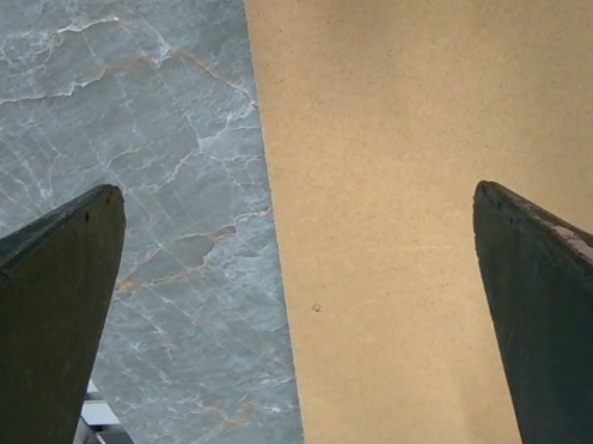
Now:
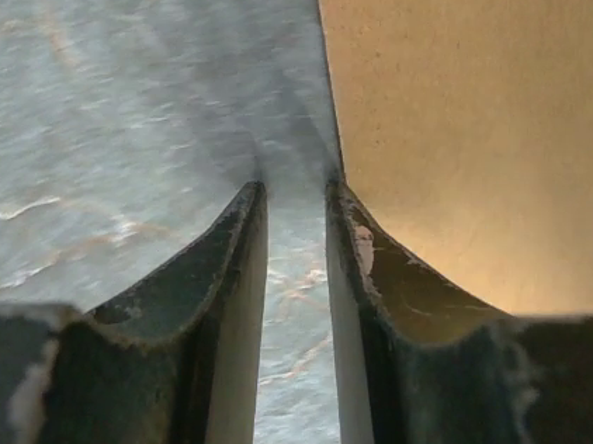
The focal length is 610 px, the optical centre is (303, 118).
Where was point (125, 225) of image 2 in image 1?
[165, 49]
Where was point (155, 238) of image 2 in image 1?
[185, 63]
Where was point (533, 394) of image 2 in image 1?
on the gripper
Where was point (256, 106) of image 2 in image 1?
out of view
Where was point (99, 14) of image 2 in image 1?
out of view
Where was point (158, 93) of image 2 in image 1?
out of view
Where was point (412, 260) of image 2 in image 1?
on the gripper
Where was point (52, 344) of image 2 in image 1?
on the gripper
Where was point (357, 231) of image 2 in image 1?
on the gripper
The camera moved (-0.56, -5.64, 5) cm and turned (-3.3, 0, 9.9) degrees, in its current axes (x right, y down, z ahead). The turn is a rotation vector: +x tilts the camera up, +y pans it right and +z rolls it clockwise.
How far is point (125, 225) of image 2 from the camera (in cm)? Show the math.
Match in image 1: (165, 49)
Lens distortion: small
Without the rotation = (165, 49) rotated by (3.3, 0, -9.9) degrees = (151, 38)
Disparity in y = 38 − 225 = -187 px
Pixels from centre = 38 − 118 = -80 px
Depth = (focal length × move down − pixels from centre × move ahead) / disparity = (610 × (-5.64) − (-80) × 5) / (-187) = (-3440.4 − (-400)) / (-187) = -3040.4 / (-187) = 16.3 cm
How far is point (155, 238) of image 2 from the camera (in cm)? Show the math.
Match in image 1: (185, 63)
Lens distortion: small
Without the rotation = (185, 63) rotated by (3.3, 0, -9.9) degrees = (174, 49)
Disparity in y = 49 − 238 = -189 px
Pixels from centre = 49 − 118 = -69 px
Depth = (focal length × move down − pixels from centre × move ahead) / disparity = (610 × (-5.64) − (-69) × 5) / (-189) = (-3440.4 − (-345)) / (-189) = -3095.4 / (-189) = 16.4 cm
